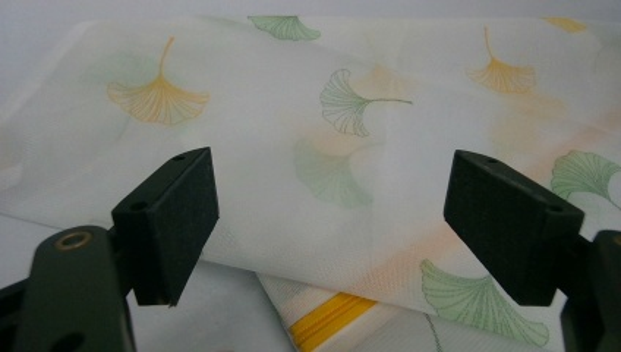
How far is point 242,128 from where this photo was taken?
7.55 inches

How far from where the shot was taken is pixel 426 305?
0.139 metres

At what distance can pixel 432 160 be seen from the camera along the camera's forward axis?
7.49 inches

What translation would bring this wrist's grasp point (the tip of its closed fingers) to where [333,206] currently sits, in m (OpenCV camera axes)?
(0.007, 0.020, 0.057)

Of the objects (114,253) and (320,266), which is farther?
(320,266)

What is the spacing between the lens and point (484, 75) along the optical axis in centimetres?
23.0

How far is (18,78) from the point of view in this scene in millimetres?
194

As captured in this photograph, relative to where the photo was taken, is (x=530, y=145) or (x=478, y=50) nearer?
(x=530, y=145)

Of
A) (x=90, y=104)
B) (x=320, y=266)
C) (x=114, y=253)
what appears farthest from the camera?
(x=90, y=104)

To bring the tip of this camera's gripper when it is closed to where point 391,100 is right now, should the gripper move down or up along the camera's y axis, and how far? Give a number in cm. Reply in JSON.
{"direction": "up", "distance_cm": 4.6}

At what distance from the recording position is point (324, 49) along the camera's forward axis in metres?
0.238

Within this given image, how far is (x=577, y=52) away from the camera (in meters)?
0.250

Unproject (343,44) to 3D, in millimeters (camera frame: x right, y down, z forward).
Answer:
(25, -99, 238)

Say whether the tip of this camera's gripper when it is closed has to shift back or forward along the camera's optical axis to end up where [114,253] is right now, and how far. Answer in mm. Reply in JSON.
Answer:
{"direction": "back", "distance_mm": 38}

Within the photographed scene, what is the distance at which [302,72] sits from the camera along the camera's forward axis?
0.743 ft

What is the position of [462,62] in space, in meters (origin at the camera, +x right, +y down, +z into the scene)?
(0.112, -0.084, 0.233)

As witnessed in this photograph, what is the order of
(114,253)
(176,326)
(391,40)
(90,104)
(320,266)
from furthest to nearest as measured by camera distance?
1. (391,40)
2. (90,104)
3. (320,266)
4. (176,326)
5. (114,253)

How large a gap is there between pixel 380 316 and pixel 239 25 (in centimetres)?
23.7

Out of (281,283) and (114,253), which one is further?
(281,283)

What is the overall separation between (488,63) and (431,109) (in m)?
0.069

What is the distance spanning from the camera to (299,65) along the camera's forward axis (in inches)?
9.08

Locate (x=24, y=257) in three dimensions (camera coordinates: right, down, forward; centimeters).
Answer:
(-12.1, 3.4, 13.4)

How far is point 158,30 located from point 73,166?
0.443 feet

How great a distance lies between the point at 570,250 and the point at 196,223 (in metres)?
0.096

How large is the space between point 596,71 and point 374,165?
0.209 metres

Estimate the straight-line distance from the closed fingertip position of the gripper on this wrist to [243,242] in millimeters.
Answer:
65

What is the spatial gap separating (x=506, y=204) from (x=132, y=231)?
0.307ft
